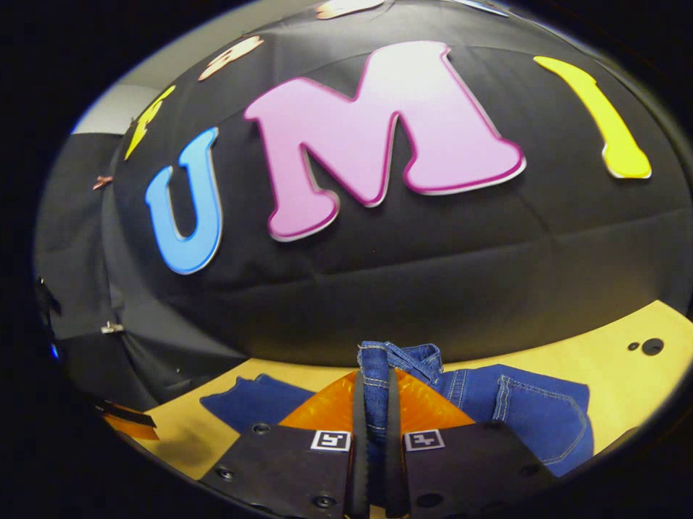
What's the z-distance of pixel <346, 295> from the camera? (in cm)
37.3 cm.
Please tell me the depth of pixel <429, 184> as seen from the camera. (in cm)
27.1 cm.
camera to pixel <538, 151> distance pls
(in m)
0.199 m.
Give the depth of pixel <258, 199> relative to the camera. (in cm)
36.7 cm.
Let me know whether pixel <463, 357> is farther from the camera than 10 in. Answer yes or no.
Yes.
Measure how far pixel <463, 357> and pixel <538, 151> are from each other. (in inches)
16.1 in.
